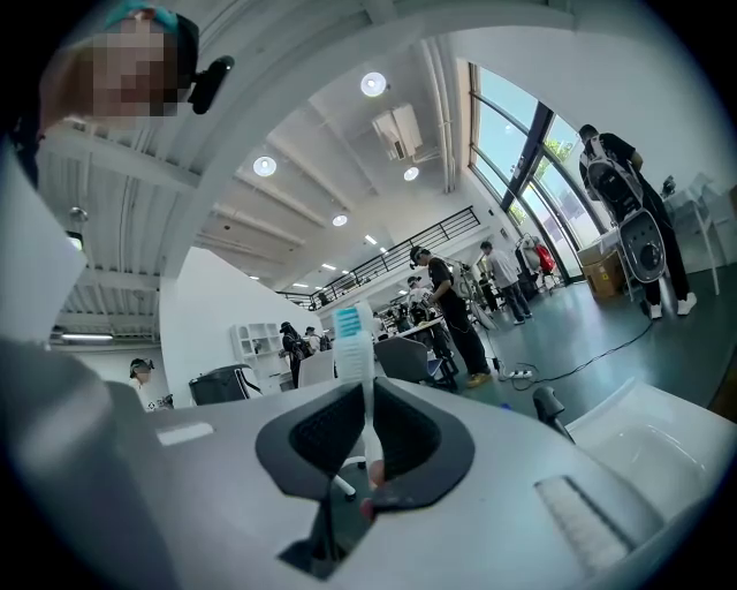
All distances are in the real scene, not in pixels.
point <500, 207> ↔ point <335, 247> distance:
5.97 metres
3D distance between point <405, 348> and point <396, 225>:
5.76 metres
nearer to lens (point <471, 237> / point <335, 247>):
point <471, 237>
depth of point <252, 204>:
4.60 metres
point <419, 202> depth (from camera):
5.77 metres
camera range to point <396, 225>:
6.15 metres
